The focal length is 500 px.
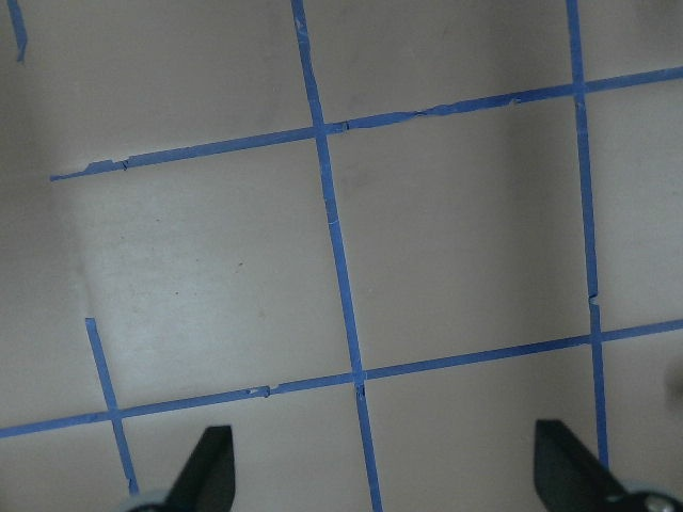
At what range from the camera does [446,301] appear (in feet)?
1.593

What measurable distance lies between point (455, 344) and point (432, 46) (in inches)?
11.06

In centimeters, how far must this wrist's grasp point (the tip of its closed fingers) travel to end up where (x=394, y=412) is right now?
36.2

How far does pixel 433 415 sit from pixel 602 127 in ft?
1.056

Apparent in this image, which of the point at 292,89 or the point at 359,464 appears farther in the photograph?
the point at 359,464

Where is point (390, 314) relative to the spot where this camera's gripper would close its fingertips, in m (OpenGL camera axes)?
(0.034, 0.001, -0.327)

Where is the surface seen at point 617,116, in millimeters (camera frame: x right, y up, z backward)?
(252, 129, -457)

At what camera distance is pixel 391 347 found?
49.3 cm

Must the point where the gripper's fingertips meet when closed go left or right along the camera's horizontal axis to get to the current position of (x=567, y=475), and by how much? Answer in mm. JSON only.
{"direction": "right", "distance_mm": 44}

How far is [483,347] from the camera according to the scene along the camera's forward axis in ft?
1.624

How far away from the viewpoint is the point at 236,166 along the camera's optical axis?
0.457 m

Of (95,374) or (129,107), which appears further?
(95,374)

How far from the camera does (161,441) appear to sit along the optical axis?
1.659ft

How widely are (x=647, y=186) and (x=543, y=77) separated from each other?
145 mm

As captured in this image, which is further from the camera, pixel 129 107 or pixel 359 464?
pixel 359 464

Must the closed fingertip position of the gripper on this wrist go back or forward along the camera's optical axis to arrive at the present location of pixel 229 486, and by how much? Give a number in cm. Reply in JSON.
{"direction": "back", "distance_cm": 1.8}

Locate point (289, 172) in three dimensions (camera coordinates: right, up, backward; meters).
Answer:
(-0.050, 0.078, -0.459)

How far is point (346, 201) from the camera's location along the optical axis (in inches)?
18.33

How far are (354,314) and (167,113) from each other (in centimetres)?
25.5

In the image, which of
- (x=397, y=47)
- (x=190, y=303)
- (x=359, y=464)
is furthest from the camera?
(x=359, y=464)

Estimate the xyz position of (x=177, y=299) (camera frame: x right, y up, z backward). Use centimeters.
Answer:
(-16.0, -4.2, -47.9)

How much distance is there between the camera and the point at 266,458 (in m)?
0.512

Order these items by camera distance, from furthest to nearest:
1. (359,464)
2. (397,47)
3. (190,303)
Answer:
(359,464) → (190,303) → (397,47)

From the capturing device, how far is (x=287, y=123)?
451 mm

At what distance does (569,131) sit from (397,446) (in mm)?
351

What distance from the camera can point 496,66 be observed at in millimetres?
446

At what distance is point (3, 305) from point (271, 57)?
348 millimetres
